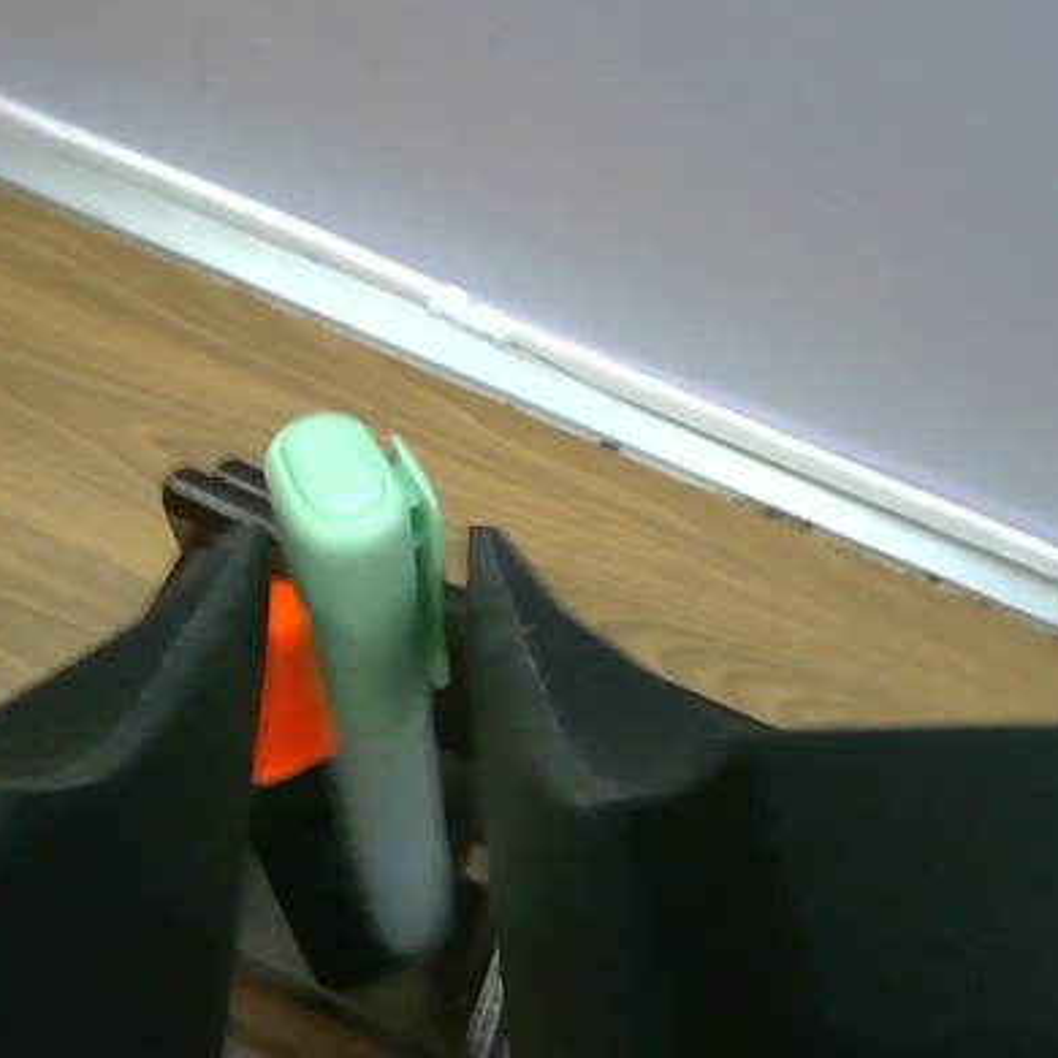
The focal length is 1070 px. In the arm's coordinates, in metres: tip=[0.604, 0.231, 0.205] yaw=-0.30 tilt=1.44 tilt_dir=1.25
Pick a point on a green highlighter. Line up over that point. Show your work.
Green highlighter: at (337, 503)
Going straight down, the gripper lands at: (365, 553)
Offset right in the picture ~ -0.004 m
Offset up in the picture ~ -0.002 m
Picture right, in the arm's axes = (cos(yaw), sin(yaw)) = (cos(-0.30), sin(-0.30)) = (0.955, -0.296)
Picture up, in the arm's axes = (-sin(yaw), cos(yaw)) = (0.296, 0.955)
Move = offset right * picture right + offset up * picture up = -0.004 * (0.955, -0.296) + (-0.002) * (0.296, 0.955) = (-0.004, -0.001) m
New position = tip + move = (0.604, 0.231) + (-0.004, -0.001) = (0.600, 0.230) m
Length of the move = sqrt((-0.004)**2 + (-0.001)**2) = 0.004 m
Lined up to begin with (within 0.02 m)? 0.004 < 0.02, so yes
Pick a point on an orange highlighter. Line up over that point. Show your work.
Orange highlighter: at (294, 679)
Going straight down, the gripper lands at: (365, 553)
Offset right in the picture ~ -0.009 m
Offset up in the picture ~ -0.014 m
Picture right, in the arm's axes = (cos(yaw), sin(yaw)) = (cos(-0.30), sin(-0.30)) = (0.955, -0.296)
Picture up, in the arm's axes = (-sin(yaw), cos(yaw)) = (0.296, 0.955)
Move = offset right * picture right + offset up * picture up = -0.009 * (0.955, -0.296) + (-0.014) * (0.296, 0.955) = (-0.013, -0.011) m
New position = tip + move = (0.604, 0.231) + (-0.013, -0.011) = (0.591, 0.220) m
Length of the move = sqrt((-0.013)**2 + (-0.011)**2) = 0.017 m
Lined up to begin with (within 0.02 m)? 0.017 < 0.02, so yes
